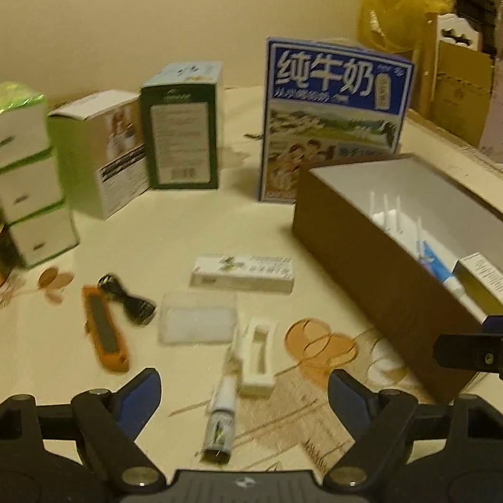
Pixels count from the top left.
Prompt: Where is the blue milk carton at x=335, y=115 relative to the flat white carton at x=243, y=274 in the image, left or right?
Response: right

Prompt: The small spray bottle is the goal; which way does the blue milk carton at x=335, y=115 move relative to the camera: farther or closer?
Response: closer

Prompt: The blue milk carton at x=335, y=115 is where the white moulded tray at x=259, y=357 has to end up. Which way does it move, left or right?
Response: right

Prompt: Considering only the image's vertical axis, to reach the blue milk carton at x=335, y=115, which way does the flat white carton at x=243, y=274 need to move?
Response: up

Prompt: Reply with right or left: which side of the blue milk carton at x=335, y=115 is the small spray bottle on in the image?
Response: left

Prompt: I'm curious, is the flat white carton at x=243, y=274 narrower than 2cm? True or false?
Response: false

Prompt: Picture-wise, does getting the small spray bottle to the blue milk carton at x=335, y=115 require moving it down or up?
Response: up

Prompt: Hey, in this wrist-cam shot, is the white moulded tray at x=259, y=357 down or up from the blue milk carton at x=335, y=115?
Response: down

